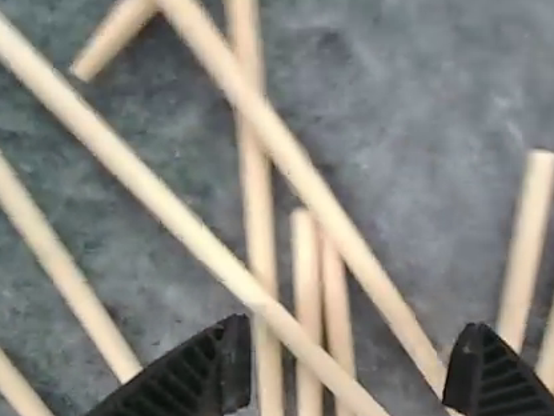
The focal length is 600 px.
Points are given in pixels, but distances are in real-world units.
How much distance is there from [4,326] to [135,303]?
3.0cm

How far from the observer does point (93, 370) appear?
14.1cm

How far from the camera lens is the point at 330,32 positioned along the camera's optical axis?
12.4 centimetres

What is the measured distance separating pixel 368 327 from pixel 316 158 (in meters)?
0.042

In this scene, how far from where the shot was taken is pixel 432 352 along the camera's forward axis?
5.43 inches

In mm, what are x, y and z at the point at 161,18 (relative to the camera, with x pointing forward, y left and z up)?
(123, 23, 38)

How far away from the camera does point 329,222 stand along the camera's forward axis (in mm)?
130

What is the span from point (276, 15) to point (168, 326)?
0.237 feet

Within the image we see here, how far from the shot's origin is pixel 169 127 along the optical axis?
5.04 inches

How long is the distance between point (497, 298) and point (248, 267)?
0.059 m

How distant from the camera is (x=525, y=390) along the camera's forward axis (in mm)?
100

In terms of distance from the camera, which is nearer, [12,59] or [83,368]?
[12,59]

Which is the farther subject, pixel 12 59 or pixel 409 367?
pixel 409 367

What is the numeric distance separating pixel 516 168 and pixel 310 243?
48 mm

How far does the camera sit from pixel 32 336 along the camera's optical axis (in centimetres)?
13.9

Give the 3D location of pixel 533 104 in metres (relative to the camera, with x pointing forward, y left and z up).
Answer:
(0.128, -0.055, 0.022)

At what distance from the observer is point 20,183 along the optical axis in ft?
0.428

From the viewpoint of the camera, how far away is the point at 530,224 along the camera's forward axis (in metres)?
0.131

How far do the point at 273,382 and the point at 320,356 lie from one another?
13 mm

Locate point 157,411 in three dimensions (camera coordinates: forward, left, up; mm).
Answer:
(99, 20, -34)
